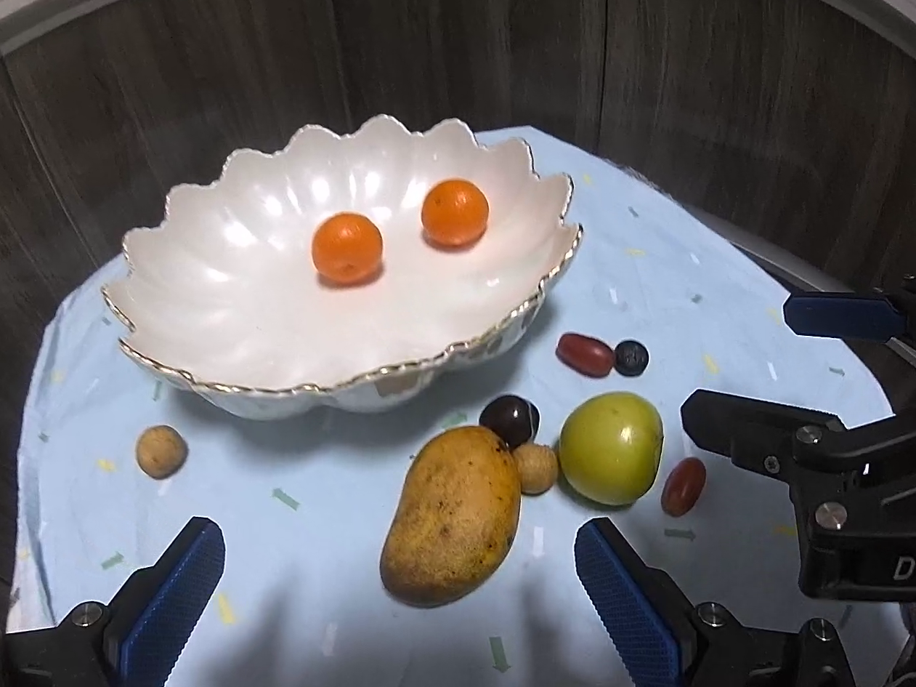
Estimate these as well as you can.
> What would you say the width of the mango at column 455, row 523 is?
0.046 meters.
> At what distance from the camera does the white scalloped ceramic bowl appear?
0.283 meters.
> the depth at the mango at column 455, row 523?
0.157 meters.
